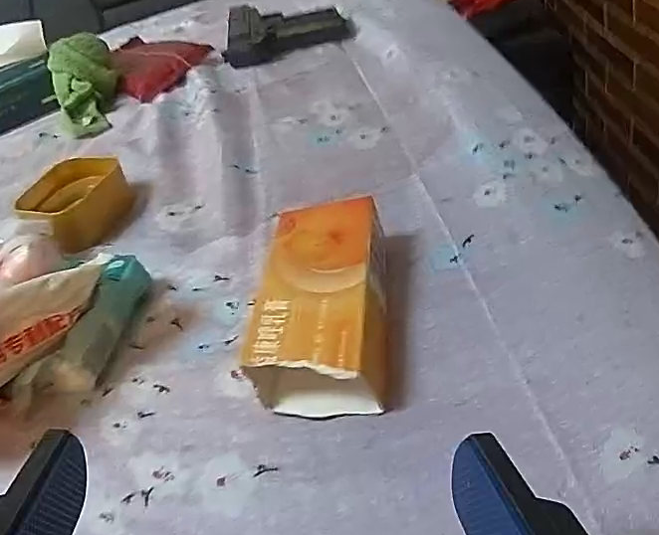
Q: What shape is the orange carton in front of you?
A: A rectangular box
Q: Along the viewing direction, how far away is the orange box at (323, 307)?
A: 9.2 inches
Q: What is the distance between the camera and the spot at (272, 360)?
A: 8.5 inches
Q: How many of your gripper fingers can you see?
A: Two
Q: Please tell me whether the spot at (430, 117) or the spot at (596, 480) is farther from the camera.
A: The spot at (430, 117)
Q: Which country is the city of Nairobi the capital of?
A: Kenya
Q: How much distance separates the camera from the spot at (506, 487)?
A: 3.6 inches
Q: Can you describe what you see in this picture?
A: I see an orange carton with a torn open end lying on a pale floral tablecloth, with a yellow container, some plastic packaging, a green cloth, a red packet and a dark object around it, and my two gripper fingers at the bottom.
